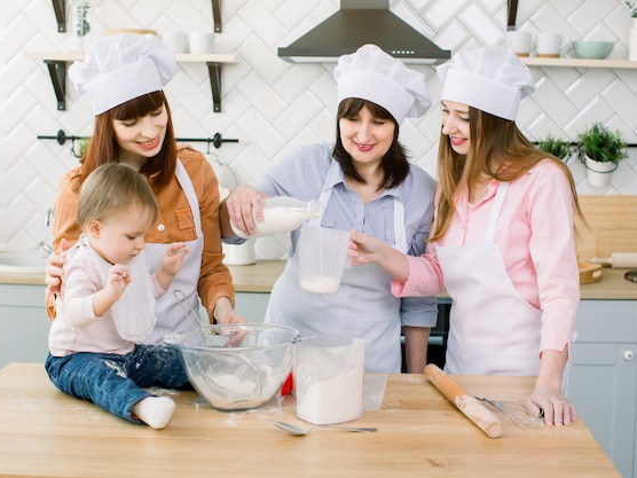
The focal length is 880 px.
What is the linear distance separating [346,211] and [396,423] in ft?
2.50

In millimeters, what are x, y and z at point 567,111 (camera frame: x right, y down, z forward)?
(1045, -534, 3686)

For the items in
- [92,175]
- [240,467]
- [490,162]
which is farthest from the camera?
[490,162]

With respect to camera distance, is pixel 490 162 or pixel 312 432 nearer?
pixel 312 432

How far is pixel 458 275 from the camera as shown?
2091 millimetres

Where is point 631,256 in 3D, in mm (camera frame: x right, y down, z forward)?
(1244, 68, 3490)

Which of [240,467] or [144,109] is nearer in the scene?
[240,467]

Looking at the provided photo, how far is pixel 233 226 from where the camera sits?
203cm

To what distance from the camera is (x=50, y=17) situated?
3.69 metres

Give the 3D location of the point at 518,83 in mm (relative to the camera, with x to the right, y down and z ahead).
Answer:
(469, -366, 2060)

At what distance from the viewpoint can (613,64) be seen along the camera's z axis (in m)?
3.47

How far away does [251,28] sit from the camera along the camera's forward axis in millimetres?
3648

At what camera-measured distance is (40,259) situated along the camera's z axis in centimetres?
366

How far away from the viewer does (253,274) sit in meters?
3.40

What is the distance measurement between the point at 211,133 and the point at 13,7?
0.99 m

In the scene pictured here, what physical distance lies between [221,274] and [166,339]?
0.49 metres

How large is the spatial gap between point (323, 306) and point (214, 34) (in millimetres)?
1686

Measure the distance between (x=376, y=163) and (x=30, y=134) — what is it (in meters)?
2.04

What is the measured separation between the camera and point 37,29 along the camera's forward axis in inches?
146

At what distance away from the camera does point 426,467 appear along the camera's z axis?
4.73 ft

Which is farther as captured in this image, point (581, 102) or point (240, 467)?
point (581, 102)

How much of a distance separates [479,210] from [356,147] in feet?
1.08

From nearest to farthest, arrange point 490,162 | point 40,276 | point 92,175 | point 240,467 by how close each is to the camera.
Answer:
point 240,467 → point 92,175 → point 490,162 → point 40,276
